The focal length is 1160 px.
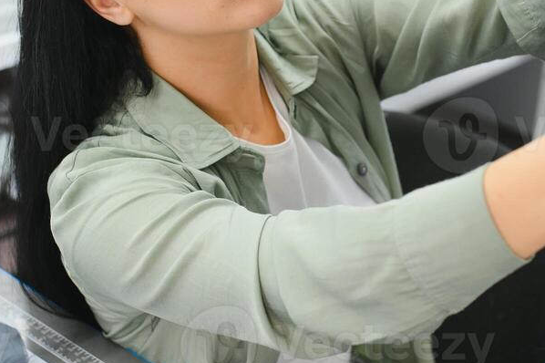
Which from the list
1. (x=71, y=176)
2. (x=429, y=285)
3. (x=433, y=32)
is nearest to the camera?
(x=429, y=285)

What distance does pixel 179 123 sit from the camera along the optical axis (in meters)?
1.20

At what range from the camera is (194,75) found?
1241mm

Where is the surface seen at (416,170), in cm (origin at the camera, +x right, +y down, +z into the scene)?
(22, -2, 174)

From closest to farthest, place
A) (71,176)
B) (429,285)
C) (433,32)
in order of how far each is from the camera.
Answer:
(429,285) → (71,176) → (433,32)

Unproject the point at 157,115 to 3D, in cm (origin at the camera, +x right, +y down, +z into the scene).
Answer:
(-12, -7, 121)

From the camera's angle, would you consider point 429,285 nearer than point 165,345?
Yes

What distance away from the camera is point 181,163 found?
3.82 ft

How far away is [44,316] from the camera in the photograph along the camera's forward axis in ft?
4.26

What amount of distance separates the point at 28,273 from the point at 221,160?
28 centimetres

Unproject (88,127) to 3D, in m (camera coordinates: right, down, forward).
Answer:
(-0.19, -0.06, 1.23)

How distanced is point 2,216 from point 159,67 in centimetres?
70

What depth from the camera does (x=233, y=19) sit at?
1144 mm

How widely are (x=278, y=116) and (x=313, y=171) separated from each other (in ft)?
0.25

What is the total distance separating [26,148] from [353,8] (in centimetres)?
44

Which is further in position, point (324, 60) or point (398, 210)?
point (324, 60)

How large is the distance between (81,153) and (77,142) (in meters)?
0.07

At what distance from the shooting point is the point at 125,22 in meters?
1.21

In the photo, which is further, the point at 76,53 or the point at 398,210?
the point at 76,53

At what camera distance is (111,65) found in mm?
1234

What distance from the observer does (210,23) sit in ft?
3.77

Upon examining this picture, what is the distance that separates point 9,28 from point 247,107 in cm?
72

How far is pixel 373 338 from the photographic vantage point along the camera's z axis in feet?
2.91
